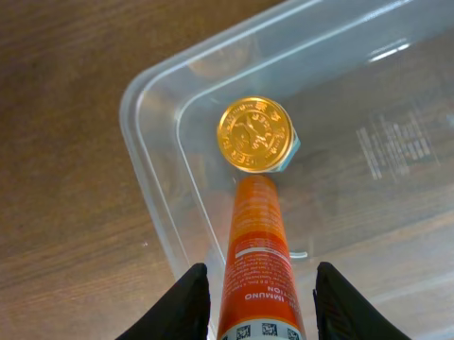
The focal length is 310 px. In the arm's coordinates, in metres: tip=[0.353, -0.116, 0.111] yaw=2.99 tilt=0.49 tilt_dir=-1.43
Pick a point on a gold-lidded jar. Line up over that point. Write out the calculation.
Gold-lidded jar: at (259, 143)
Going straight down, the gripper lands at: (262, 279)
Gap right in the picture ≈ -0.012 m
Gap up in the picture ≈ 0.049 m
Picture right, in the arm's axes = (cos(yaw), sin(yaw)) = (cos(2.99), sin(2.99)) = (-0.989, 0.151)
Picture up, in the arm's axes = (-sin(yaw), cos(yaw)) = (-0.151, -0.989)
Move = gap right × picture right + gap up × picture up = -0.012 × (-0.989, 0.151) + 0.049 × (-0.151, -0.989) = (0.004, -0.050) m
New position = tip + move = (0.353, -0.116) + (0.004, -0.050) = (0.357, -0.166) m
Length of the move = √(0.004² + (-0.050)²) = 0.050 m
Lined up before the move (within 0.02 m)? 0.050 ≥ 0.02, so no
